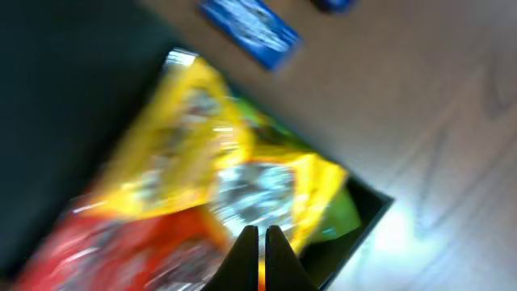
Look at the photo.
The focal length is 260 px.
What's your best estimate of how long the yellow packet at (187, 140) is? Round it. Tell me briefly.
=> around 11 cm
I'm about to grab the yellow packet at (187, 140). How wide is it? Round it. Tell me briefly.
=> 6 cm wide.
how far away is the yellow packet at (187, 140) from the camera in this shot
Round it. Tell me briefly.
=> 17 cm, roughly.
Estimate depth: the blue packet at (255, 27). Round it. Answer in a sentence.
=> I'd estimate 21 cm.
